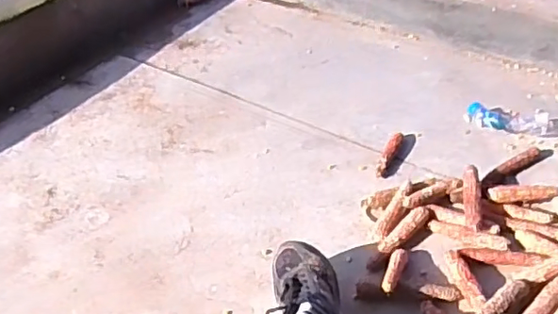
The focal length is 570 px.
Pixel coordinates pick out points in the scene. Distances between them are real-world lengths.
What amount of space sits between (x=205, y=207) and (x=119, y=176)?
0.716ft

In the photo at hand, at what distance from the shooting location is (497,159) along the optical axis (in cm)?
123.1

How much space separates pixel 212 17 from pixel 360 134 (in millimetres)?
728

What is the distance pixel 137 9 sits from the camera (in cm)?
175.2

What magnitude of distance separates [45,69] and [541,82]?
1284 mm

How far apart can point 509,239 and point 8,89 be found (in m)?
1.225

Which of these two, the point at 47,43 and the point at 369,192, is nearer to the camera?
the point at 369,192

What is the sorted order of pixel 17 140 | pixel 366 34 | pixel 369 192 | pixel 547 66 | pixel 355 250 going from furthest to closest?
pixel 366 34
pixel 547 66
pixel 17 140
pixel 369 192
pixel 355 250

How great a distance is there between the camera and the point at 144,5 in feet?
5.845

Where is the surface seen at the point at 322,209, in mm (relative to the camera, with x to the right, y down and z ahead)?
(87, 106, 1138)

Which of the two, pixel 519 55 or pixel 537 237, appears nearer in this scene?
pixel 537 237

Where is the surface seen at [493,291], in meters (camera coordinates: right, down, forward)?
(0.364, 0.229, 0.965)

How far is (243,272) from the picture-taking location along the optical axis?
1.027 metres

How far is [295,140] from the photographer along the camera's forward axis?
1331mm

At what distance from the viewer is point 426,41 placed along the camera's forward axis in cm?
162.6

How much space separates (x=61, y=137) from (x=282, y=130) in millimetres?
522

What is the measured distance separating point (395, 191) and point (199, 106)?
1.855ft

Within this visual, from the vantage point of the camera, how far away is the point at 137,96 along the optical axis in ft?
4.831

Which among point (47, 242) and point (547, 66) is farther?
point (547, 66)

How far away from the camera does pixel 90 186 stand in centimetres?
121.1

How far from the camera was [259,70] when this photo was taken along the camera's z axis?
153.8cm

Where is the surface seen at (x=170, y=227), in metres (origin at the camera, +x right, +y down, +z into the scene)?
(-0.215, 0.140, 1.116)

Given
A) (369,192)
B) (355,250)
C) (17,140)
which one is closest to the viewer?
(355,250)
